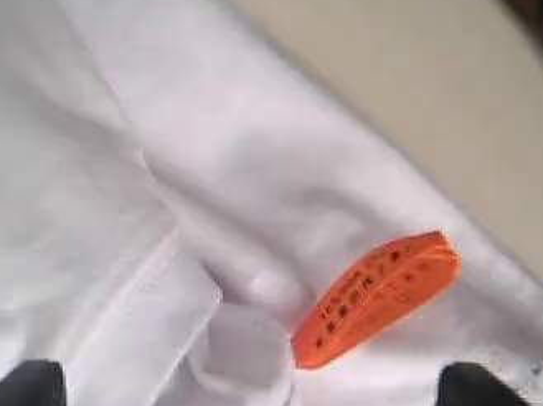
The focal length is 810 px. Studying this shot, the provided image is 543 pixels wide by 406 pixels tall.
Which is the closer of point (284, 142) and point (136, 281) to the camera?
point (136, 281)

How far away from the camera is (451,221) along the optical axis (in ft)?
0.815

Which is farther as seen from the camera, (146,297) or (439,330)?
(439,330)

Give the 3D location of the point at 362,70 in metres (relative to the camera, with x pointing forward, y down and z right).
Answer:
(0.252, -0.041, 0.028)

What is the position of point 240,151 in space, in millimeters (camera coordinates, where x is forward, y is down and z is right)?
(231, -15, -9)

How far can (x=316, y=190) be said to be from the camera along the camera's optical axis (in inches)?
9.35

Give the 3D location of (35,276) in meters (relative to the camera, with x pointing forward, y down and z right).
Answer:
(0.184, 0.017, -0.054)

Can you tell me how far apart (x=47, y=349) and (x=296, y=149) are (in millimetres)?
94

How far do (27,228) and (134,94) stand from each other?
5.7cm

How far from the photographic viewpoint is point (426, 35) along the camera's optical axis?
0.260 m

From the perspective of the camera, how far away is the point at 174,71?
23.1cm

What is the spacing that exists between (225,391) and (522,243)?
105 mm

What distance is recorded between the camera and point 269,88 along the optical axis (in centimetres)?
24.2

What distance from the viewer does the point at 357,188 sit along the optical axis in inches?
9.55

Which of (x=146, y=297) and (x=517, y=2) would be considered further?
(x=517, y=2)

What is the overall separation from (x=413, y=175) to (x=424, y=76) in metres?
0.033

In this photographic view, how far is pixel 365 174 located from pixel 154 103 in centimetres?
6.6

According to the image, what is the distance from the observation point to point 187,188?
223mm

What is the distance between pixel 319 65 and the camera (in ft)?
0.816

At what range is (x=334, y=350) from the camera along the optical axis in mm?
215

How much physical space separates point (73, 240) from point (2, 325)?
0.025m
